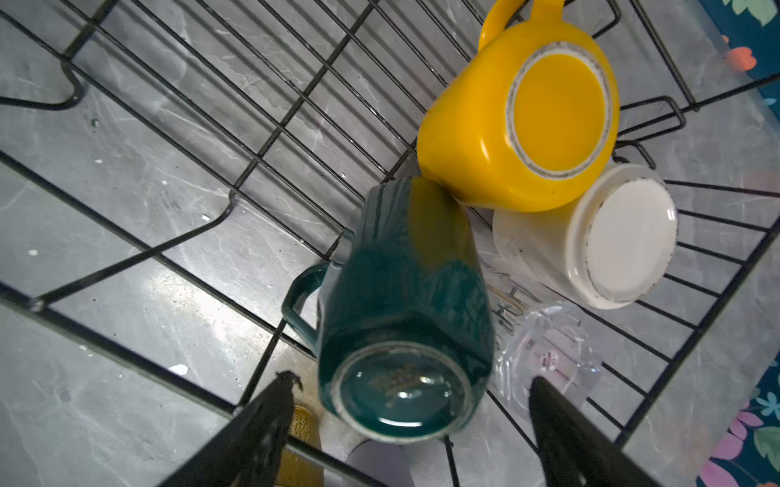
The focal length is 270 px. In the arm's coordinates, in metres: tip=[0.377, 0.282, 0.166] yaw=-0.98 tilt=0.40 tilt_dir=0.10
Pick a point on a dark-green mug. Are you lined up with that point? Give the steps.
Dark-green mug: at (401, 315)
Going straight down, the gripper lands at: (405, 390)
Gap right in the image: about -0.003 m
Gap up in the image: about 0.028 m
Image right, in the arm's axes = (cos(yaw), sin(yaw)) = (cos(-0.98), sin(-0.98)) = (0.557, -0.830)
Image up, in the arm's axes = (-sin(yaw), cos(yaw)) = (0.830, 0.557)
Move = gap right * image right + gap up * image up = -0.003 * (0.557, -0.830) + 0.028 * (0.830, 0.557) = (0.022, 0.018) m
New position = tip + move = (0.377, 0.282) + (0.022, 0.018) = (0.399, 0.300) m
Length of the move = sqrt(0.022^2 + 0.018^2) = 0.028 m
Lined up (within 0.02 m)? 0.028 >= 0.02, so no
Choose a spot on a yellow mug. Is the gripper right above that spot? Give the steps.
Yellow mug: at (518, 126)
Going straight down, the gripper lands at: (405, 390)
Gap right in the image: about 0.051 m
Gap up in the image: about 0.090 m
Image right, in the arm's axes = (cos(yaw), sin(yaw)) = (cos(-0.98), sin(-0.98)) = (0.557, -0.830)
Image up, in the arm's axes = (-sin(yaw), cos(yaw)) = (0.830, 0.557)
Move = gap right * image right + gap up * image up = 0.051 * (0.557, -0.830) + 0.090 * (0.830, 0.557) = (0.103, 0.008) m
New position = tip + move = (0.377, 0.282) + (0.103, 0.008) = (0.480, 0.290) m
Length of the move = sqrt(0.103^2 + 0.008^2) = 0.103 m
Lined up (within 0.02 m)? 0.103 >= 0.02, so no
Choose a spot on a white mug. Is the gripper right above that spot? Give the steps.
White mug: at (590, 240)
Going straight down, the gripper lands at: (405, 390)
Gap right in the image: about 0.111 m
Gap up in the image: about 0.041 m
Image right, in the arm's axes = (cos(yaw), sin(yaw)) = (cos(-0.98), sin(-0.98)) = (0.557, -0.830)
Image up, in the arm's axes = (-sin(yaw), cos(yaw)) = (0.830, 0.557)
Move = gap right * image right + gap up * image up = 0.111 * (0.557, -0.830) + 0.041 * (0.830, 0.557) = (0.096, -0.069) m
New position = tip + move = (0.377, 0.282) + (0.096, -0.069) = (0.473, 0.213) m
Length of the move = sqrt(0.096^2 + (-0.069)^2) = 0.118 m
Lined up (within 0.02 m)? 0.118 >= 0.02, so no
